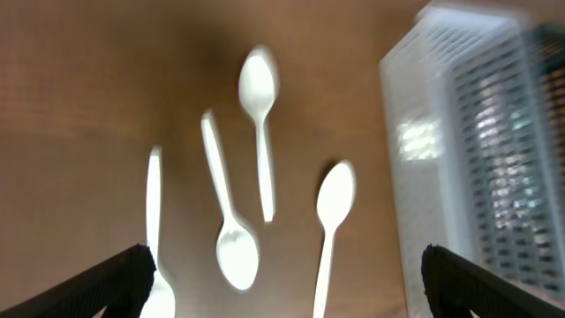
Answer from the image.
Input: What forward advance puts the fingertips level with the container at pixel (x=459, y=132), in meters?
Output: 0.273 m
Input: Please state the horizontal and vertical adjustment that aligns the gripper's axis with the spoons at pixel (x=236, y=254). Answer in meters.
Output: left by 0.045 m; down by 0.127 m
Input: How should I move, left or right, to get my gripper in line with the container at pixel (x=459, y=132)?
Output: right
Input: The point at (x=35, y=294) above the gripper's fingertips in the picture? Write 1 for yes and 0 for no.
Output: 0
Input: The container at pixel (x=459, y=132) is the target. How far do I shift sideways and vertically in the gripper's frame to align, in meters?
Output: right by 0.224 m; down by 0.058 m
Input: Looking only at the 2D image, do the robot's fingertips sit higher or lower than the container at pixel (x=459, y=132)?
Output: lower
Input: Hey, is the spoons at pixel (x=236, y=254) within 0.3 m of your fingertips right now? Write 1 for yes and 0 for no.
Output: 1
